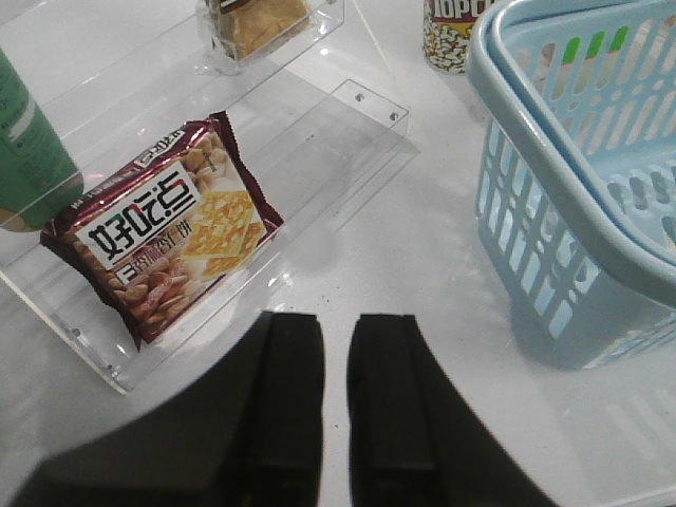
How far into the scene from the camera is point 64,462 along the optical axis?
64mm

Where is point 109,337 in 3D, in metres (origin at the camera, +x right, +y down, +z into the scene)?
(-0.181, 0.085, 0.411)

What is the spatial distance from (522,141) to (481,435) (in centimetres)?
22.7

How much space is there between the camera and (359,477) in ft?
0.233

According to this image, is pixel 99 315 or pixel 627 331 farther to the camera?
pixel 99 315

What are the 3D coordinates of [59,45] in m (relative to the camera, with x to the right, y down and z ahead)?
(-0.338, -0.223, 0.632)

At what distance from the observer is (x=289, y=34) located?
437 millimetres

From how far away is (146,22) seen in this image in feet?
2.139

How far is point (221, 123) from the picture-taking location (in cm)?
37.7

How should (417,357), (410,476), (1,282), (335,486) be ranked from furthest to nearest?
(1,282)
(335,486)
(417,357)
(410,476)

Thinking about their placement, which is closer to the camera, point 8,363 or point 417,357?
point 417,357

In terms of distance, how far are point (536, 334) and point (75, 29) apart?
0.634 meters

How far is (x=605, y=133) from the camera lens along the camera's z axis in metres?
0.449

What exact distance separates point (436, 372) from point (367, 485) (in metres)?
0.030

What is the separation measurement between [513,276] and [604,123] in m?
0.156

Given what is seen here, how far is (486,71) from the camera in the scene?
0.300 metres

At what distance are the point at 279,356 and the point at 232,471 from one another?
0.032m

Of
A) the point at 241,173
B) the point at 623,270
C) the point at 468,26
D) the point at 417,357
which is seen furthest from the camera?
the point at 468,26

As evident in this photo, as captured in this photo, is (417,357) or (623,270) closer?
(417,357)

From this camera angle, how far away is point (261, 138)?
0.533 metres

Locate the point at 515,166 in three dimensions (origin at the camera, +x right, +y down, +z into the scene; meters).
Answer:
(0.115, -0.041, 0.338)

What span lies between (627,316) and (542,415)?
119 mm

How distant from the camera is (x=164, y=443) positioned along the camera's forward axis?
0.223 feet
